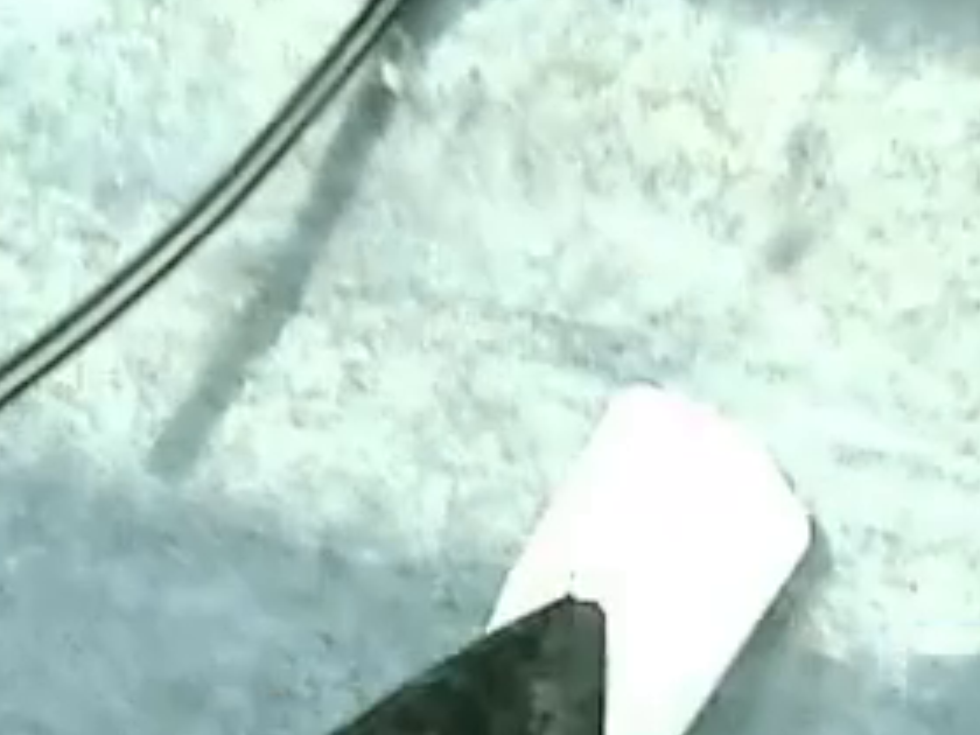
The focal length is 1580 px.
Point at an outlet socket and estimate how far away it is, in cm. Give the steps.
Position in the image: (656, 551)
Edge pixels: (536, 527), (734, 659)
Span in pixels = sqrt((734 - 536)^2 + (659 - 527)^2) = 238 px
Real span: about 3.3 cm
Depth = focal length * real span / span in pixels = 1580 * 3.3 / 238 = 21.9 cm
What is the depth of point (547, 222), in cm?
20.4
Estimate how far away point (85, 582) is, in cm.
21.9
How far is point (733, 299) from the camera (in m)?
0.206
